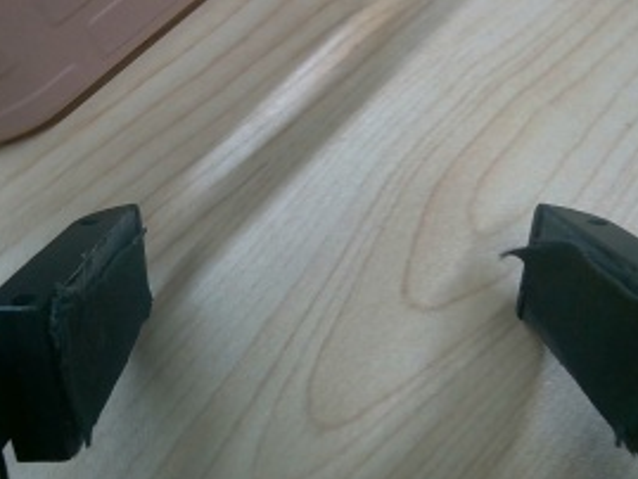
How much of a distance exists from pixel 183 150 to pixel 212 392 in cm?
5.4

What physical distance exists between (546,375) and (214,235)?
7.2 centimetres

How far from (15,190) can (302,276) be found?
6.7cm

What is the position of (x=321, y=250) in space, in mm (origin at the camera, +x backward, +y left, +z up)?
(-109, 0, -2)

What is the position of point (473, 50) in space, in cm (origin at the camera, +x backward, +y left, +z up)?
(-12.9, -3.8, 4.7)

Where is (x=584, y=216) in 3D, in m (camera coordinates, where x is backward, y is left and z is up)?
(-0.087, -0.044, 0.004)

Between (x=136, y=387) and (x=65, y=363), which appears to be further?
(x=136, y=387)

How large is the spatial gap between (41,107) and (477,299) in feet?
0.33

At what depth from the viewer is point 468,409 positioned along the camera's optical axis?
0.10m

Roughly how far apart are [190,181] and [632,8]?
12.1 cm

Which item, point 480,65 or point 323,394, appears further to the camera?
point 480,65

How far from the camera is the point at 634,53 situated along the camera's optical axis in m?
0.13

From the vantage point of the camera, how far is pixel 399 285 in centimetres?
10.6

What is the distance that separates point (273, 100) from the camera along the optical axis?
0.402ft

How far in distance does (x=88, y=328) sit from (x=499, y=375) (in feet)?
0.24

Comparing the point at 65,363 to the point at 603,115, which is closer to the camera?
the point at 65,363

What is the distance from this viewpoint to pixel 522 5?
0.445 feet

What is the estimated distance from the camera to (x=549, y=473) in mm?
94

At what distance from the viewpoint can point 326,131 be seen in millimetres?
120

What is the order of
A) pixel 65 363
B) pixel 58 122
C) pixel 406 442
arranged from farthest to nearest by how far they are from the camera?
pixel 58 122
pixel 406 442
pixel 65 363

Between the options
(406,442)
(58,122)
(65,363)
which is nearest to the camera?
(65,363)

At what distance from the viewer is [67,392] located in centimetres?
6.4

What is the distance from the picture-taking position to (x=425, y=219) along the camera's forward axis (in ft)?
0.37
